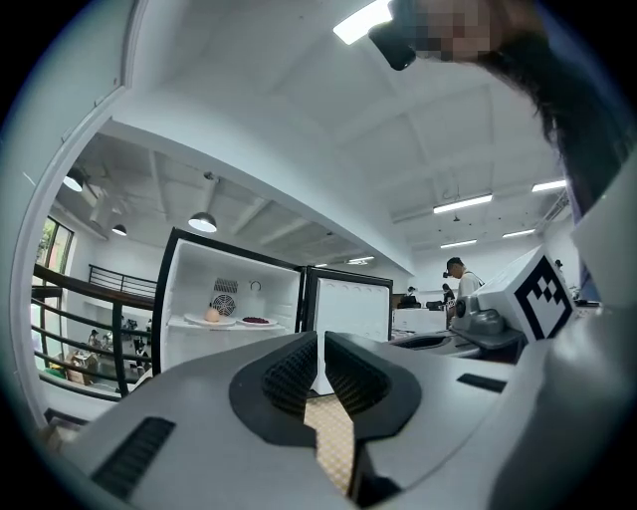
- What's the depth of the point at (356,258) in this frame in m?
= 5.12
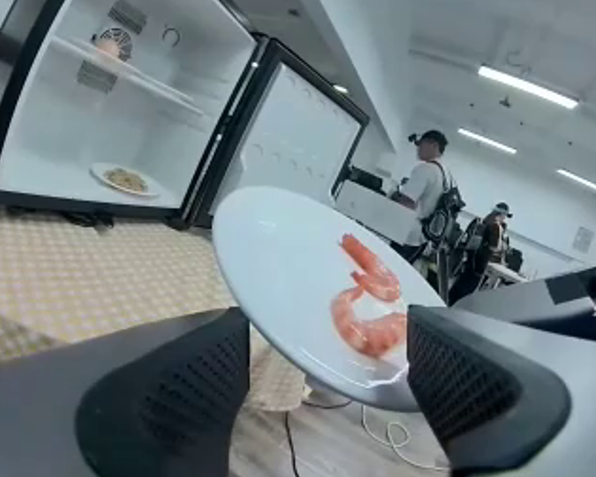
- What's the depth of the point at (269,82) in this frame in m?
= 0.56
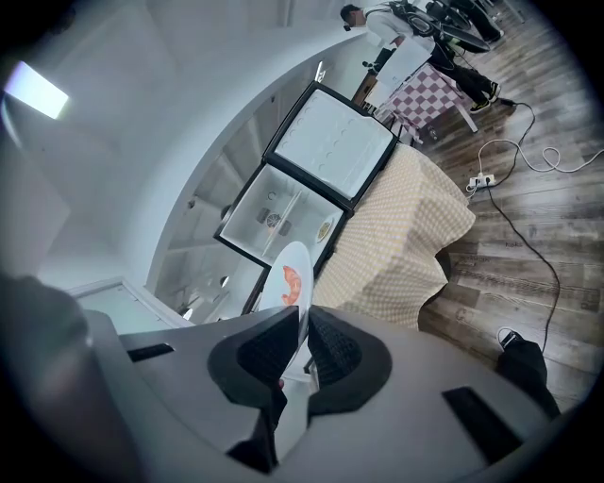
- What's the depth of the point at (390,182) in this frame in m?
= 0.46
